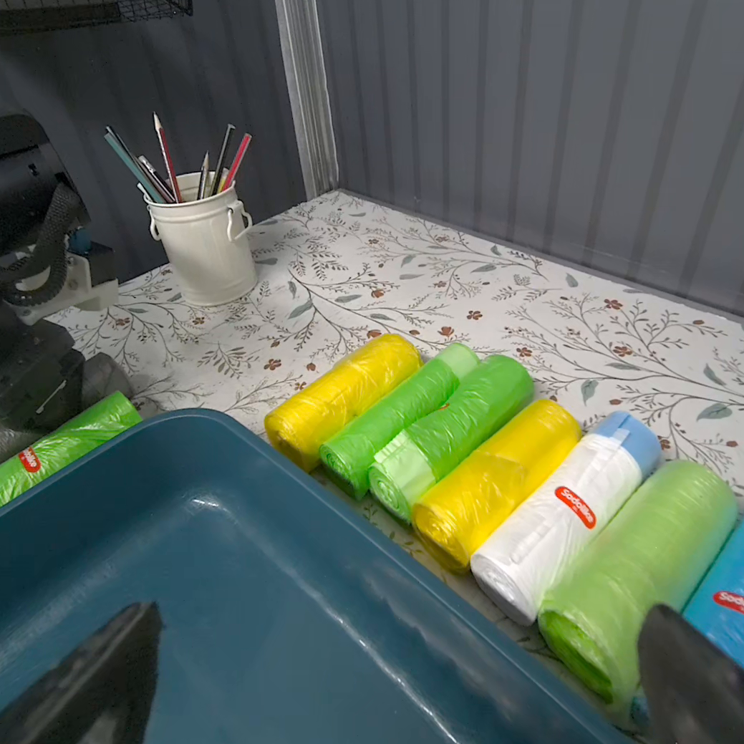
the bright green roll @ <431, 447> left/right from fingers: Right: 1.7 centimeters
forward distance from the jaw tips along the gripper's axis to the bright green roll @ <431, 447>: 20.3 centimeters
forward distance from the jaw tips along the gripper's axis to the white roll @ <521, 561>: 12.6 centimeters
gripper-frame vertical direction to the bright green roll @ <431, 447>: Down
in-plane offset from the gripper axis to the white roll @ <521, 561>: Right: 6.3 centimeters, down: 12.1 centimeters
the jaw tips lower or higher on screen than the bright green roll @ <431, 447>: Lower
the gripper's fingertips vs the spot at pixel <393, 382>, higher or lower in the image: Lower
